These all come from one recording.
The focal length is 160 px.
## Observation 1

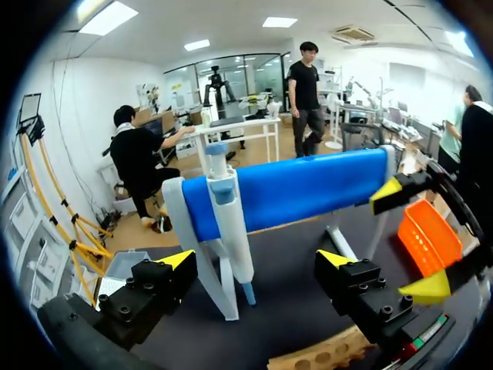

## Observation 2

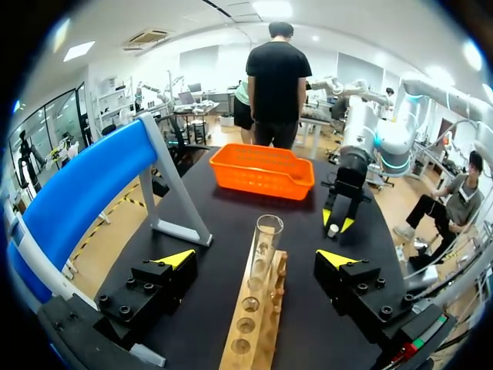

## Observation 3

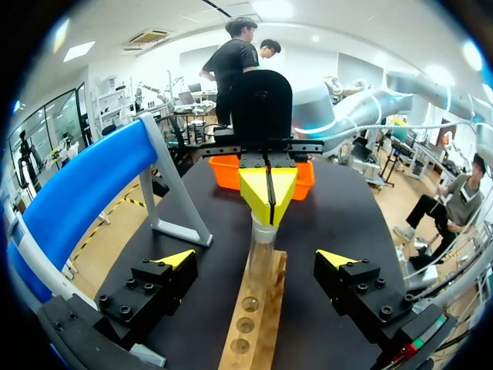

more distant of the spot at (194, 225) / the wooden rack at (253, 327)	the spot at (194, 225)
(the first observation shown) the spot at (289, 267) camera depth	0.33 m
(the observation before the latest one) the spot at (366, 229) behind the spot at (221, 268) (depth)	0.08 m
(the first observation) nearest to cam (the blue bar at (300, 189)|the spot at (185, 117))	the blue bar at (300, 189)
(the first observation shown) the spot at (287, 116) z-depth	3.50 m
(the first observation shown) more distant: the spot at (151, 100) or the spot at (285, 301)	the spot at (151, 100)
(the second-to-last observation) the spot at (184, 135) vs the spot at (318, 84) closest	the spot at (318, 84)
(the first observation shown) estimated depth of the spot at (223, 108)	2.57 m
